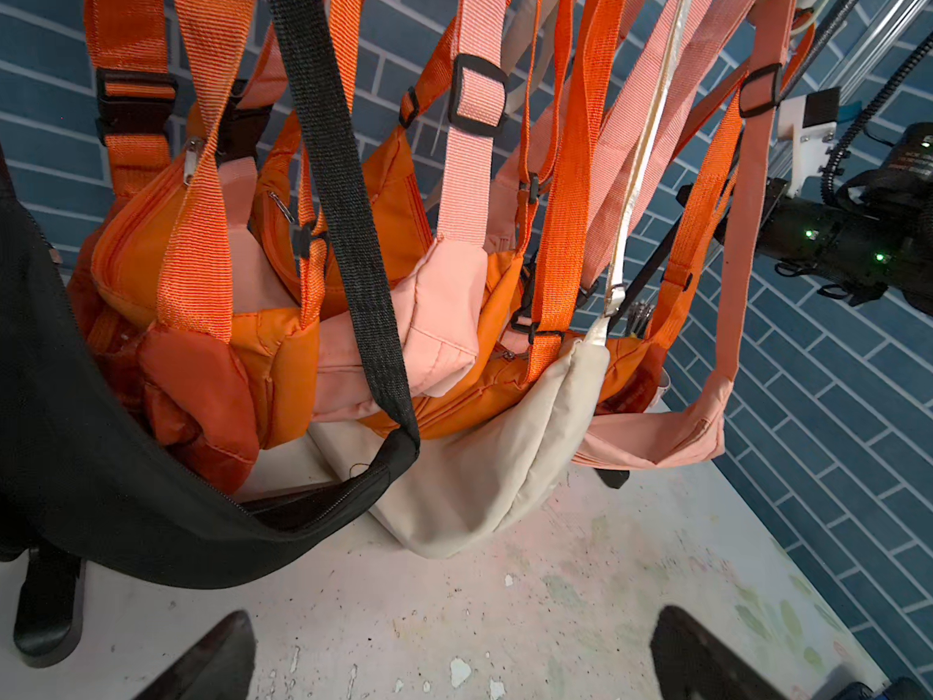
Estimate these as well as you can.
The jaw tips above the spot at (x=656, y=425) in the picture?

No

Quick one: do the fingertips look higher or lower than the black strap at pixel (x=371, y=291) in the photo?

Lower

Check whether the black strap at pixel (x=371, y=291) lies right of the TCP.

No

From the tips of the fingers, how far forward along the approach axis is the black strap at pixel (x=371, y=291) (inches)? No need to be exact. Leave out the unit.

6

